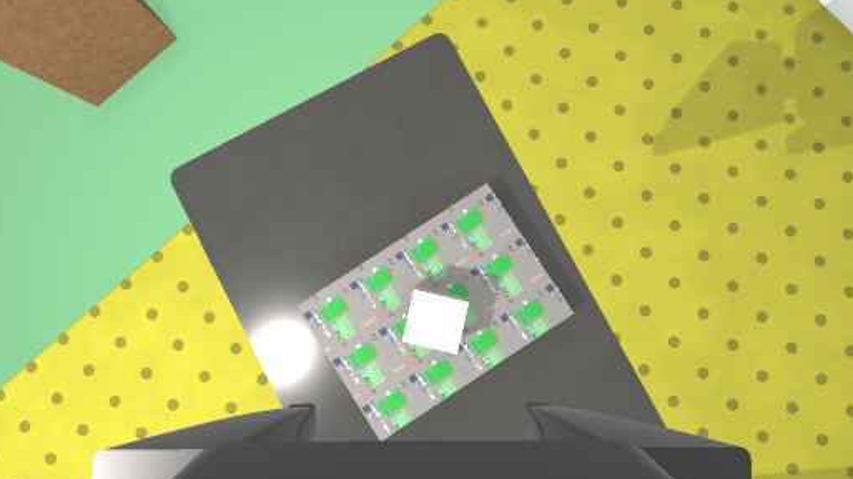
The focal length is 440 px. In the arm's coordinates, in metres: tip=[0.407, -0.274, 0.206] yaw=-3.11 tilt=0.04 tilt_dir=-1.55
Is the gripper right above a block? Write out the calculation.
Block: pixel (436, 320)
Going straight down, the gripper lands at: (419, 319)
Gap right in the picture ≈ 0.016 m
Gap up in the picture ≈ -0.001 m
Picture right, in the arm's axes = (cos(yaw), sin(yaw)) = (cos(-3.11), sin(-3.11)) = (-1.000, -0.032)
Picture up, in the arm's axes = (-sin(yaw), cos(yaw)) = (0.032, -1.000)
Move = gap right × picture right + gap up × picture up = 0.016 × (-1.000, -0.032) + (-0.001) × (0.032, -1.000) = (-0.016, 0.000) m
New position = tip + move = (0.407, -0.274) + (-0.016, 0.000) = (0.391, -0.274) m
Length of the move = √((-0.016)² + 0.000²) = 0.016 m
Lined up (within 0.02 m)? 0.016 < 0.02, so yes
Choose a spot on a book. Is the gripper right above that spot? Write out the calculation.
Book: pixel (446, 263)
Going straight down, the gripper lands at: (419, 319)
Gap right in the picture ≈ 0.029 m
Gap up in the picture ≈ 0.048 m
Picture right, in the arm's axes = (cos(yaw), sin(yaw)) = (cos(-3.11), sin(-3.11)) = (-1.000, -0.032)
Picture up, in the arm's axes = (-sin(yaw), cos(yaw)) = (0.032, -1.000)
Move = gap right × picture right + gap up × picture up = 0.029 × (-1.000, -0.032) + 0.048 × (0.032, -1.000) = (-0.027, -0.049) m
New position = tip + move = (0.407, -0.274) + (-0.027, -0.049) = (0.380, -0.323) m
Length of the move = √((-0.027)² + (-0.049)²) = 0.056 m
Lined up (within 0.02 m)? 0.056 ≥ 0.02, so no
